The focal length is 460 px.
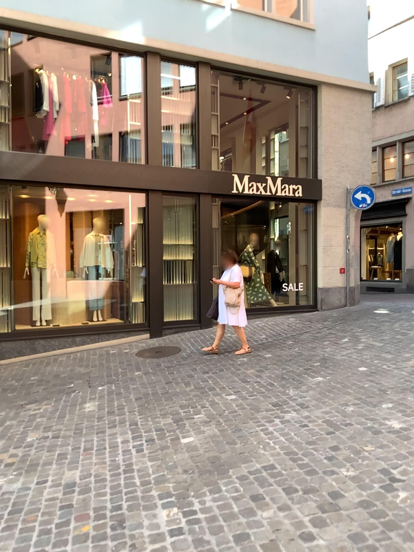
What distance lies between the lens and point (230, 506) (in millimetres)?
2619

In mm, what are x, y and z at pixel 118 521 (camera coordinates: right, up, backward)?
(-502, -1391, -2584)

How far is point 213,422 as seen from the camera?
403 centimetres

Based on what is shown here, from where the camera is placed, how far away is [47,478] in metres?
3.24

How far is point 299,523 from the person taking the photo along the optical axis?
2391 mm

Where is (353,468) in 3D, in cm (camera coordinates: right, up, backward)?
(92, -123, -291)

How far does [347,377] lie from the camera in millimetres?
4898

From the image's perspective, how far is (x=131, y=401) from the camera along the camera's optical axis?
16.3 feet

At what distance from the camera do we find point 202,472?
10.2 ft

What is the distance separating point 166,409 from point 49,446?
1150 mm

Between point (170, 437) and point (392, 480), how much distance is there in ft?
5.84

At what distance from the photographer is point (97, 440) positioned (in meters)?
3.91

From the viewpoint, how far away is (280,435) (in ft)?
11.7

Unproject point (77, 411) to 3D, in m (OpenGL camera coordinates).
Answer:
(-1.34, -1.42, -4.73)
